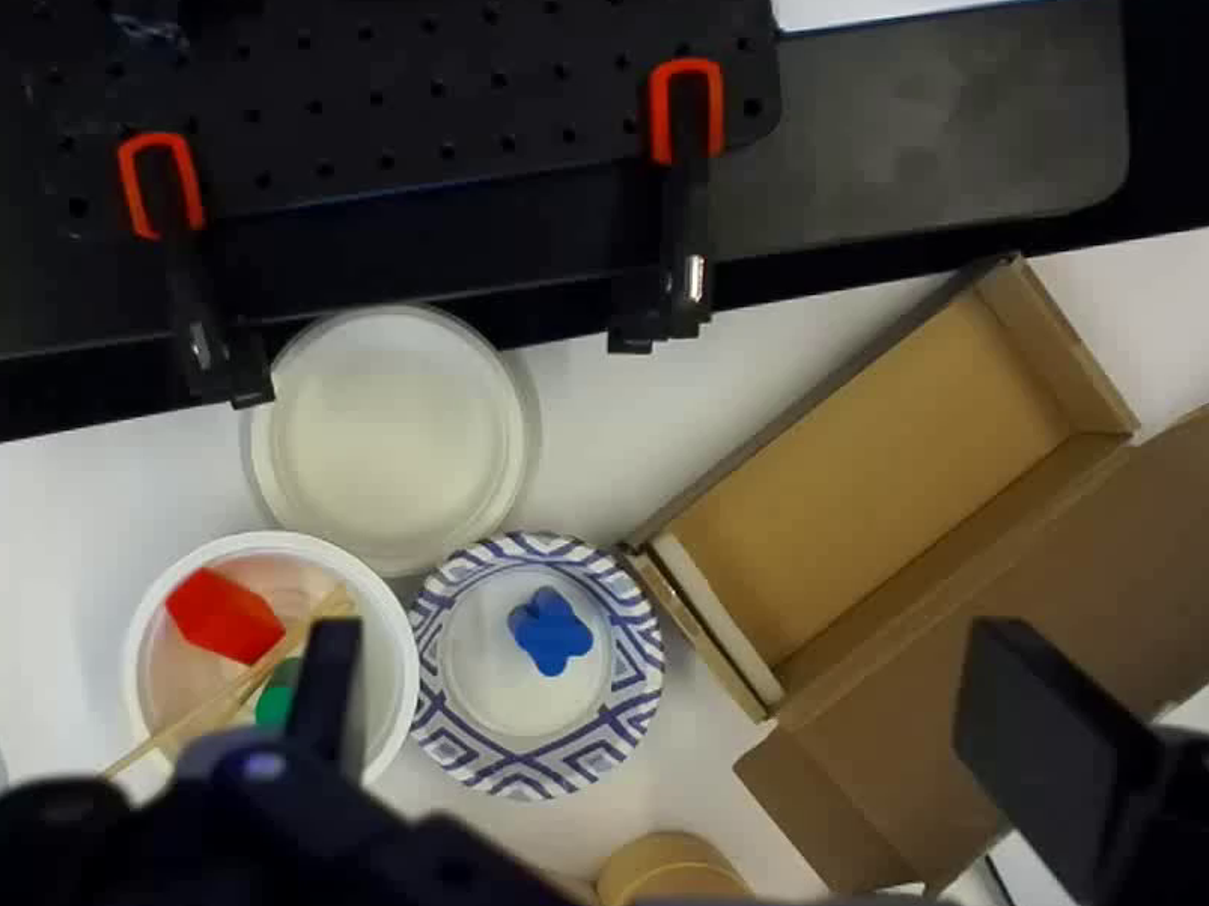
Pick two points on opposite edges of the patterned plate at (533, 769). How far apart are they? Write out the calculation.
Real size ≈ 15.2 cm
Opposite edges: (538, 533), (538, 799)
Size in pixels = 799 − 533 = 266 px
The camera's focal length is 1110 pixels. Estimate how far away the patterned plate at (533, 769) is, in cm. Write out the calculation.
Depth = focal length × real size / size in pixels = 1110 × 15.2 / 266 = 63.4 cm
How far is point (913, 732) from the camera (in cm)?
57.5
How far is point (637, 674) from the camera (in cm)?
62.7
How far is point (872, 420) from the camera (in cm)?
64.4
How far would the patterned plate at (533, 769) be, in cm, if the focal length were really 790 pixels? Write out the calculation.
Depth = focal length × real size / size in pixels = 790 × 15.2 / 266 = 45.1 cm
